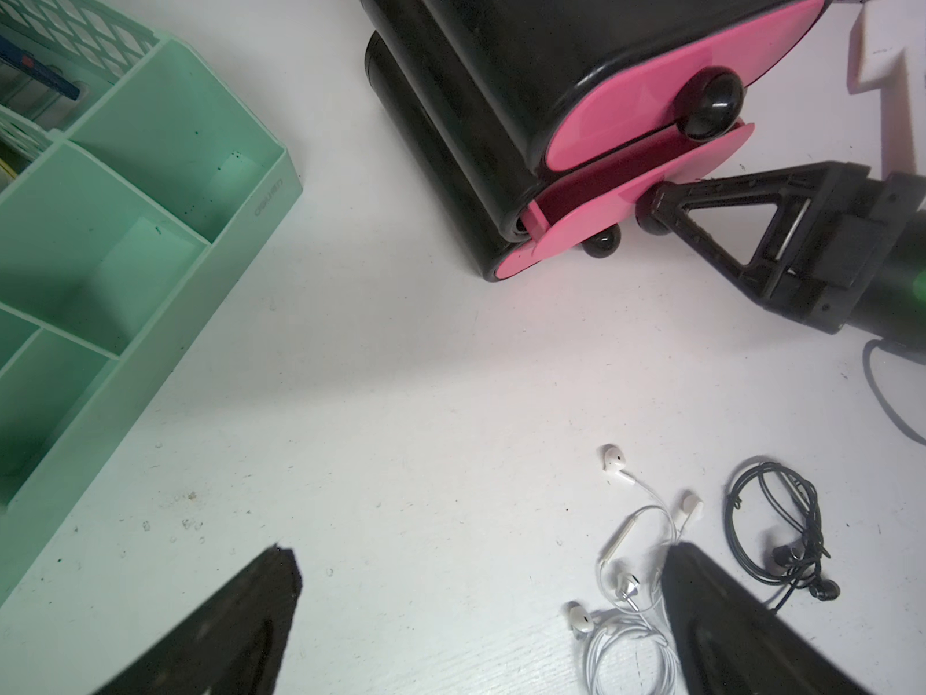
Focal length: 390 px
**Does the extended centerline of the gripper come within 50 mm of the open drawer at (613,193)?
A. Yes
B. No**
B

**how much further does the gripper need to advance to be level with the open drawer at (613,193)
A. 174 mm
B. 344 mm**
A

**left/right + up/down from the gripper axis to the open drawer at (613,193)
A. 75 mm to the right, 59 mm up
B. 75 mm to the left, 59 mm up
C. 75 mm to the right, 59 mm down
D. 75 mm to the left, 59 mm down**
A

